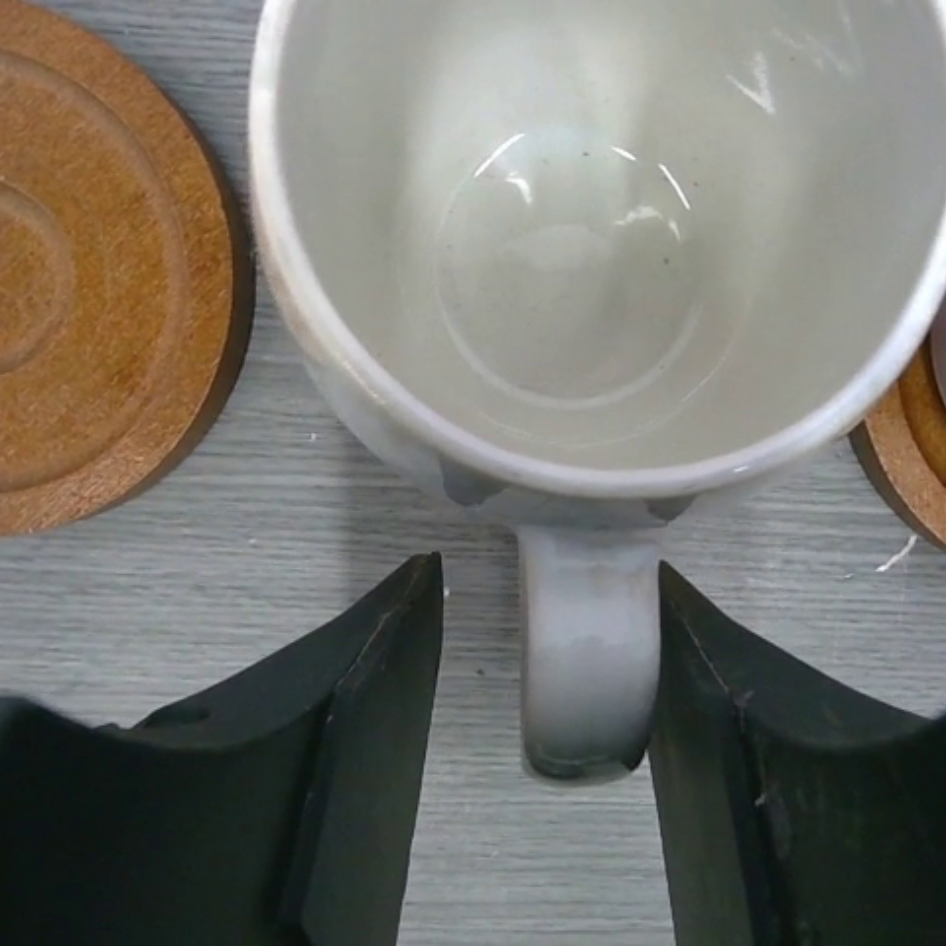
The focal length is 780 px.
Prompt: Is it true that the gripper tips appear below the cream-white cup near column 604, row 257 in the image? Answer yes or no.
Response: yes

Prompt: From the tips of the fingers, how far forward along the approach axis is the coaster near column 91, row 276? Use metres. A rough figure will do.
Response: 0.05m

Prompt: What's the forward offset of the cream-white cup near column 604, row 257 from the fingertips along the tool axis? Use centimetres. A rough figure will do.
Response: 6cm

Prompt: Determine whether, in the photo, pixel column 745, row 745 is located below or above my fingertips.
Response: below

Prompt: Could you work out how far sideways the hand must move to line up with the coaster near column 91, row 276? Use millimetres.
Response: 92mm to the left

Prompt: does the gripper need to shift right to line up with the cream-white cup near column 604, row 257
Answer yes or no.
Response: yes

